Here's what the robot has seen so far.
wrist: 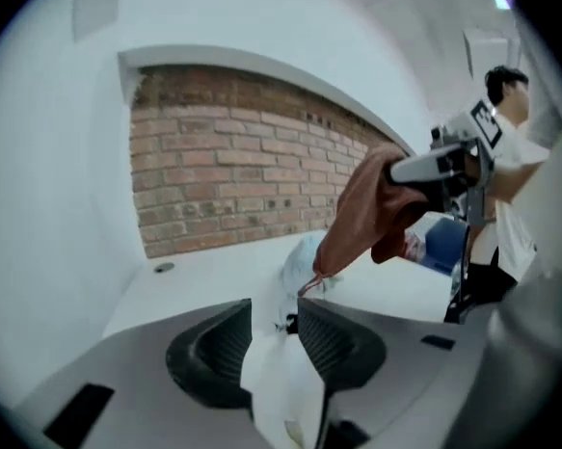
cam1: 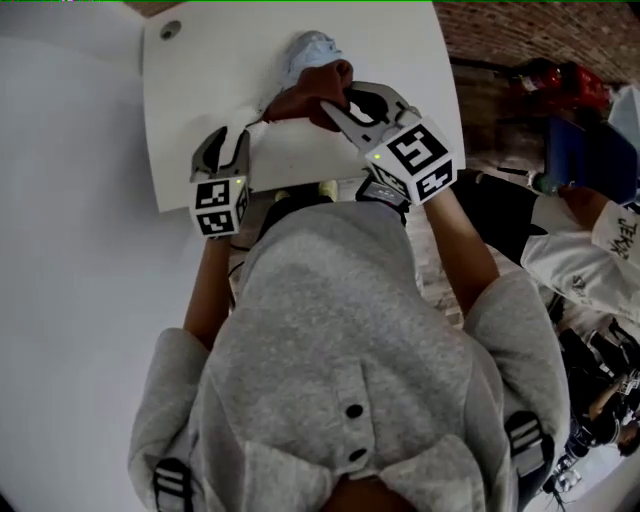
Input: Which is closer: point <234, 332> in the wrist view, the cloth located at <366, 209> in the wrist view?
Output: point <234, 332> in the wrist view
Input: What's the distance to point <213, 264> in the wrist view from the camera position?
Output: 42.3 centimetres
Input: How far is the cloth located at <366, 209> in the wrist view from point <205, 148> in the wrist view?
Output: 53.9 centimetres
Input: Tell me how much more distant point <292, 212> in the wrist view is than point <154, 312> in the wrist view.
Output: 47.7 centimetres
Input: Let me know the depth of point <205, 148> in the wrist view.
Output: 45.4 centimetres
